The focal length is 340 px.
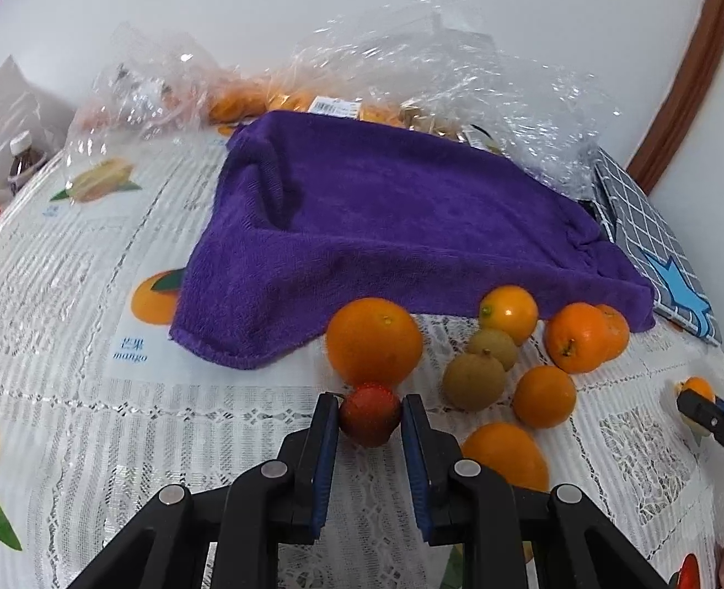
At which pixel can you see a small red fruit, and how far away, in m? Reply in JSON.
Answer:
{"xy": [369, 413], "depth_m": 0.108}

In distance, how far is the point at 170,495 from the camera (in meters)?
0.06

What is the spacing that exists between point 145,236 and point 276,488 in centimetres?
17.6

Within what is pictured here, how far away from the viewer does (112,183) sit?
0.677 feet

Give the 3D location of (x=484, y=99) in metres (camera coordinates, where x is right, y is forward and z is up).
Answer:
(0.153, 0.362, 0.253)

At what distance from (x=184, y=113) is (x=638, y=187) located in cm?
67.4

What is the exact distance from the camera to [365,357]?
0.13 metres

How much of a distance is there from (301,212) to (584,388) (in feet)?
0.71

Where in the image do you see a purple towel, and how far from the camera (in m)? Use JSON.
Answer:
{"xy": [401, 216], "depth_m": 0.246}

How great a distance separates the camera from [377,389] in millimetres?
113

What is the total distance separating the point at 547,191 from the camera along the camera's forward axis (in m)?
0.34

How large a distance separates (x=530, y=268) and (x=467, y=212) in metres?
0.12

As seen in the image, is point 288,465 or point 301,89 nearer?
point 288,465

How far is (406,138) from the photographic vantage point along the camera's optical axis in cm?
31.7

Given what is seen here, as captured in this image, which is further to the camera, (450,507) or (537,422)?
(537,422)

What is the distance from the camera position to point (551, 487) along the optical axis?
12.4 centimetres

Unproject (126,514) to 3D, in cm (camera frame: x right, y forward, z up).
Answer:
(-8.4, 7.9, -7.5)

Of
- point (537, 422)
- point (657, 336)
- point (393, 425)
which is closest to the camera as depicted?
point (393, 425)

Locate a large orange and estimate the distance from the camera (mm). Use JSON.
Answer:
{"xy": [374, 342], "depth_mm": 130}

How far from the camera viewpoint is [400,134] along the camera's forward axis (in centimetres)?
31.4
